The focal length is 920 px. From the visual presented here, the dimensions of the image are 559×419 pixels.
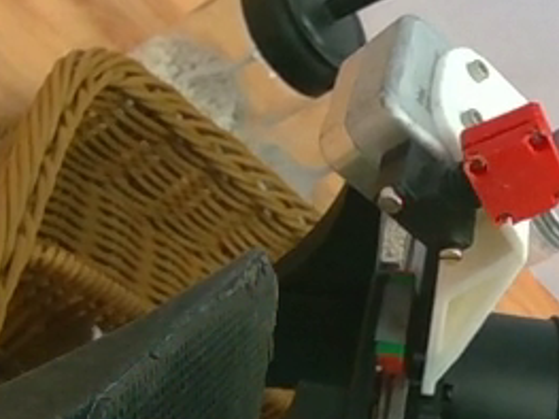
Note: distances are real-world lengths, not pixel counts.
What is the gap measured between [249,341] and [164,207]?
299mm

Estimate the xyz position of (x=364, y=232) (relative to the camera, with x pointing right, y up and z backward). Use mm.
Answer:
(26, -7, -275)

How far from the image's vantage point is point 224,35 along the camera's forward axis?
425mm

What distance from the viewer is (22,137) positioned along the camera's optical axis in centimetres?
32.1

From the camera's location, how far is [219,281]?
0.13m

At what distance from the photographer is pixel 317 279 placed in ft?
0.95

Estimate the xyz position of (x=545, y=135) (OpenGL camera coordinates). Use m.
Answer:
(0.052, 0.015, -0.176)

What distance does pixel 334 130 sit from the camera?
0.21 m

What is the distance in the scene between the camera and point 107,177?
41.2cm

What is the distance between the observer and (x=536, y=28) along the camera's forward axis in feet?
2.01

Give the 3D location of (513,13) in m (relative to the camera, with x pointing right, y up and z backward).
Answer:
(0.158, 0.134, -0.607)

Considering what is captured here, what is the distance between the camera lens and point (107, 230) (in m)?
0.41

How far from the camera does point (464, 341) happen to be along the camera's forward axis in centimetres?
21.9

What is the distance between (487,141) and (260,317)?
0.07 m

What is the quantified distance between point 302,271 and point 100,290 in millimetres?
70

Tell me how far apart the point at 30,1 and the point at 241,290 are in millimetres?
348

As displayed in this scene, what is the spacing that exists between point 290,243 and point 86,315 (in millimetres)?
134
